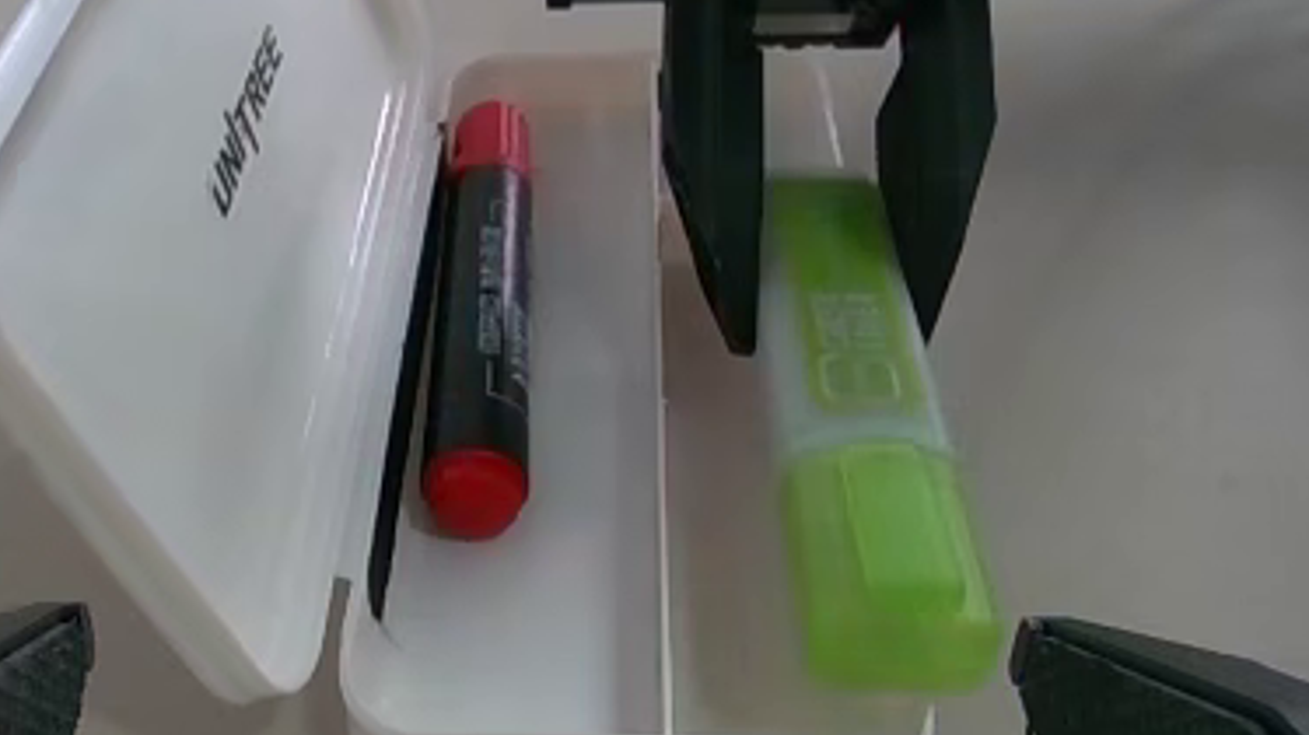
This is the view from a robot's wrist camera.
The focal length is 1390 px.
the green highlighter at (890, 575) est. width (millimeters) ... 25
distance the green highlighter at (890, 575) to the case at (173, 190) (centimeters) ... 10.8
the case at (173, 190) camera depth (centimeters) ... 18.1
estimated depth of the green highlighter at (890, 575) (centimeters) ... 18.5
